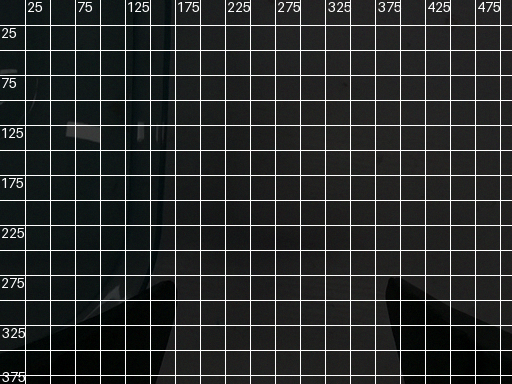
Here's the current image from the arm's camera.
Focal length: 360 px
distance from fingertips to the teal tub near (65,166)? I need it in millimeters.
137 mm from the fingertips.
